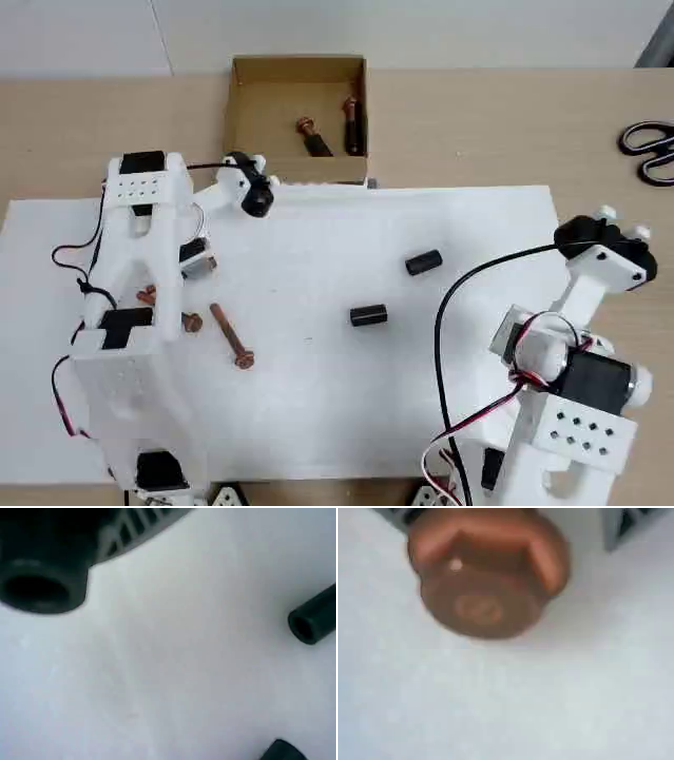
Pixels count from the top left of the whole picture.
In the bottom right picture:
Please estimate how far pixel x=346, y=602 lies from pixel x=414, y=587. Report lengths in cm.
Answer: roughly 2.1 centimetres
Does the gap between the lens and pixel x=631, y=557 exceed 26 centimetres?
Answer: No
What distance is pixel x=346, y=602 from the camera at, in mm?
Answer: It's roughly 107 millimetres from the lens.
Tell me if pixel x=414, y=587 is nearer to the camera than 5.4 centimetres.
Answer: No
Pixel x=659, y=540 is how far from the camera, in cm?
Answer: Close to 12.4 centimetres.
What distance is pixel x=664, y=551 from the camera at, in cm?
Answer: It's roughly 12.6 centimetres from the lens.
